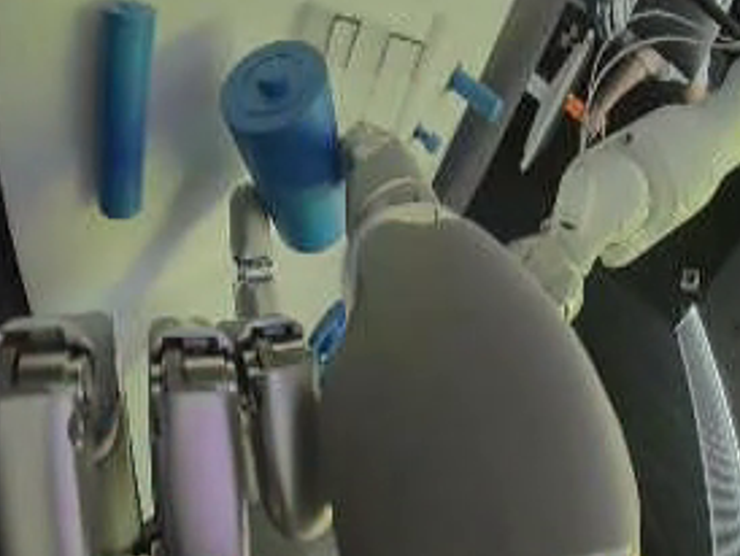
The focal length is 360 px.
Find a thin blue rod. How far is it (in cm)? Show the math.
Pixel: (128, 109)
Edges: (112, 217), (129, 2)
Span in pixels = sqrt((129 - 112)**2 + (217 - 2)**2) = 216 px
Real span ~ 5.0 cm
Depth = focal length * real span / span in pixels = 360 * 5.0 / 216 = 8.3 cm
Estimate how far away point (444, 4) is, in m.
0.208
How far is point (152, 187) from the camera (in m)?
0.123
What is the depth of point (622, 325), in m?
1.736
